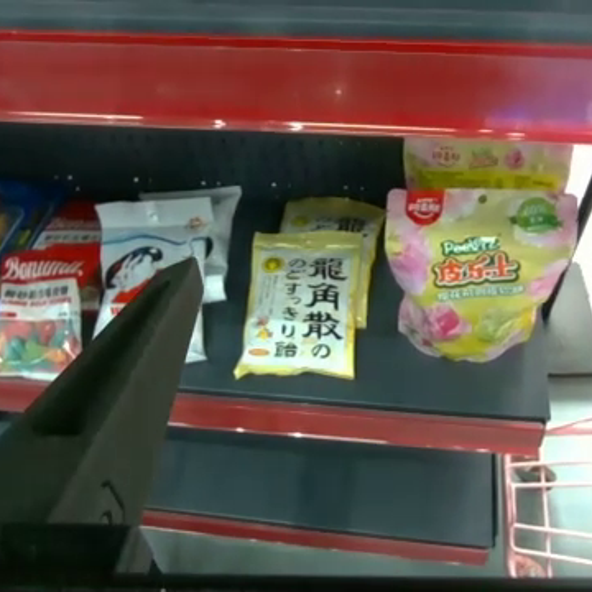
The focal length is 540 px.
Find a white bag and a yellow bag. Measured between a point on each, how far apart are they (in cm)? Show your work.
White bag: pixel (153, 231), depth ≈ 65.2 cm
Yellow bag: pixel (298, 334), depth ≈ 60.7 cm
Offset in the image plane ≈ 21.9 cm
Depth offset = 65.2 − 60.7 = 4.5 cm
Straight-line distance = √(offset in the image plane² + depth offset²) = √(21.9² + 4.5²) = 22.4 cm
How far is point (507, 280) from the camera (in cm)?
52.2
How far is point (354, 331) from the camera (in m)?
0.621
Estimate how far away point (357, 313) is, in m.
0.639
